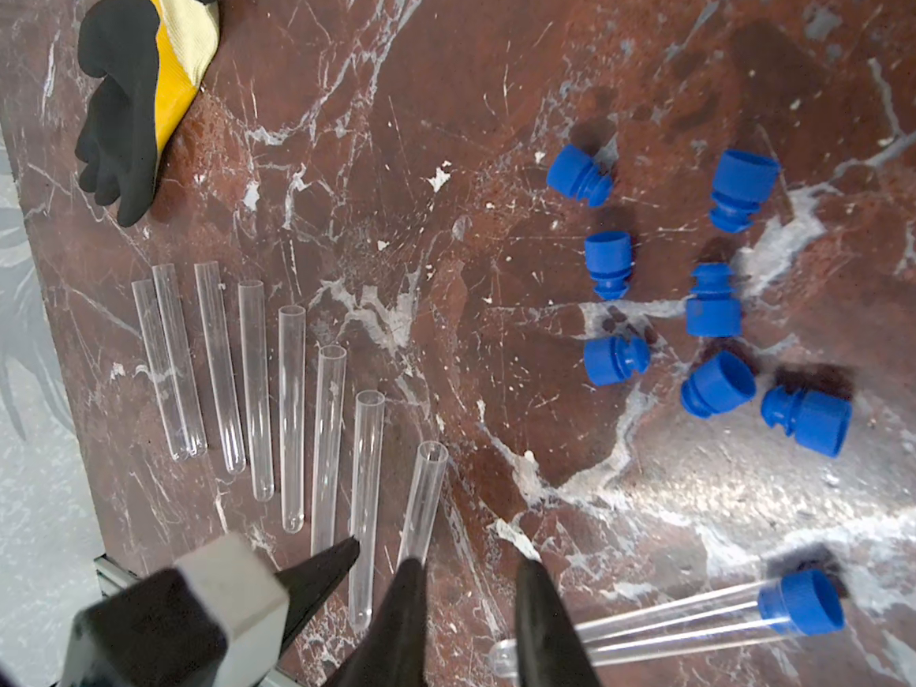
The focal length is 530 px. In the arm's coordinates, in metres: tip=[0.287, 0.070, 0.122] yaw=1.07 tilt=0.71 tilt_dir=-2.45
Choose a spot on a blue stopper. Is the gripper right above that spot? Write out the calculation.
Blue stopper: pixel (799, 601)
Where the gripper would land: (682, 373)
Error right in the picture ≈ 0.043 m
Error up in the picture ≈ -0.053 m
Picture right, in the arm's axes = (cos(yaw), sin(yaw)) = (cos(1.07), sin(1.07)) = (0.480, 0.877)
Picture up, in the arm's axes = (-sin(yaw), cos(yaw)) = (-0.877, 0.480)
Move = error right · picture right + error up · picture up = 0.043 · (0.480, 0.877) + (-0.053) · (-0.877, 0.480) = (0.067, 0.012) m
Target = tip + move = (0.287, 0.070) + (0.067, 0.012) = (0.354, 0.082) m
Length of the move = √(0.067² + 0.012²) = 0.068 m
Lined up (within 0.02 m)? 0.068 ≥ 0.02, so no
